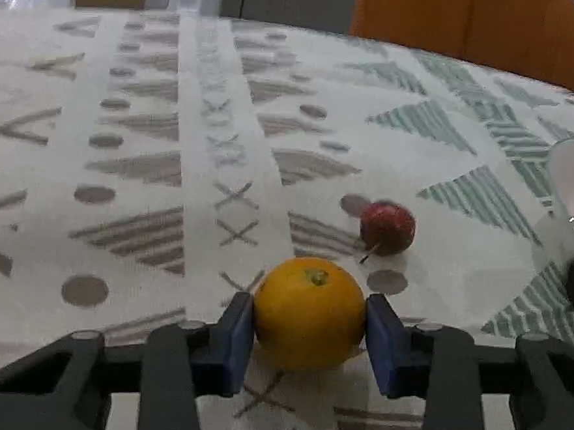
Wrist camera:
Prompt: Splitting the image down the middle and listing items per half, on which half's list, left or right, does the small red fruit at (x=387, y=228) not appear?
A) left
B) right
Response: A) left

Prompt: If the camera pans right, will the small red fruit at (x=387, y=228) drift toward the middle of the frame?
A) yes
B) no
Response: A) yes

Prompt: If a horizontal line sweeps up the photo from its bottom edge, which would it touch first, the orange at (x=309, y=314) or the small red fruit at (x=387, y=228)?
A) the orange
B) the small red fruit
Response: A) the orange

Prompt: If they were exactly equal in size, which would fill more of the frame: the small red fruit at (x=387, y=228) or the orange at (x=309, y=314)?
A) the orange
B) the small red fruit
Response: A) the orange

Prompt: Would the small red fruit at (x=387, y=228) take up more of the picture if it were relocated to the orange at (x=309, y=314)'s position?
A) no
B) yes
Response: B) yes

